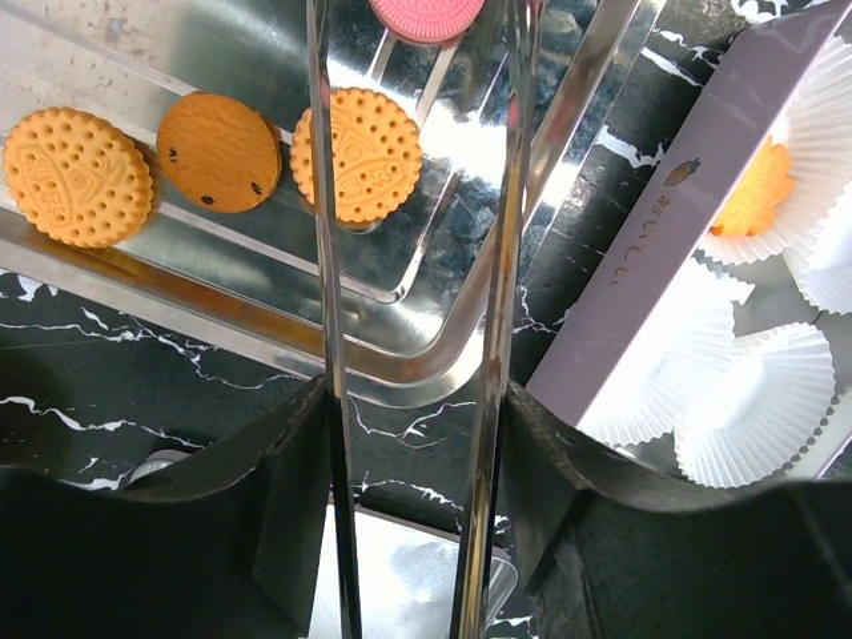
1. If a hand at the photo's centre reaches for the white paper cup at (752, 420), does it go right or left?
(A) right (B) left
A
2. When a scanner sweeps this picture from top to bottom, does it reach the plain orange cookie at (77, 176) later than the round pink sandwich cookie at (418, 20)?
(A) yes (B) no
A
3. Between the white paper cup and the plain orange cookie at (77, 176), which would max() with key set to pixel x return, the plain orange cookie at (77, 176) or the white paper cup?
(A) the plain orange cookie (B) the white paper cup
B
4. If this shot were printed on clear film and looked at from the back, would the plain orange cookie at (77, 176) appear on the left or right of the round pink sandwich cookie at (418, 20)?
(A) left (B) right
B
